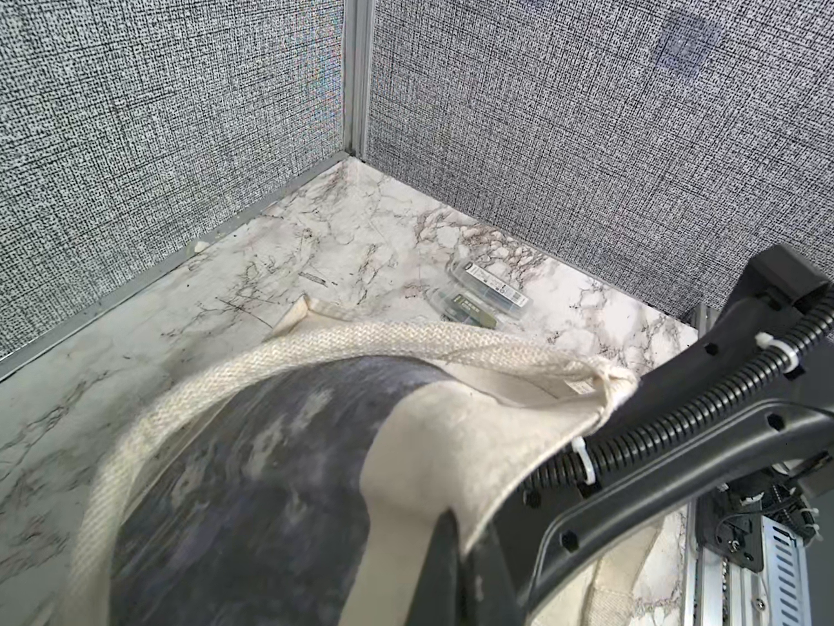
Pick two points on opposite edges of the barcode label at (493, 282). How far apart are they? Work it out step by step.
Real size ≈ 10.8 cm
Endpoints: (467, 265), (526, 304)
Size in pixels = √((526 − 467)² + (304 − 265)²) = 71 px
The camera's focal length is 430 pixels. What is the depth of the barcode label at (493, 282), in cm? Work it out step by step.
Distance = focal length × real size ÷ size in pixels = 430 × 10.8 ÷ 71 = 65.4 cm
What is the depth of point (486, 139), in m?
0.73
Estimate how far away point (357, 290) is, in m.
0.60
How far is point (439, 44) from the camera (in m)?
0.69
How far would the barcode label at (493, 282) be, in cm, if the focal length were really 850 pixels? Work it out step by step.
Distance = focal length × real size ÷ size in pixels = 850 × 10.8 ÷ 71 = 129.3 cm
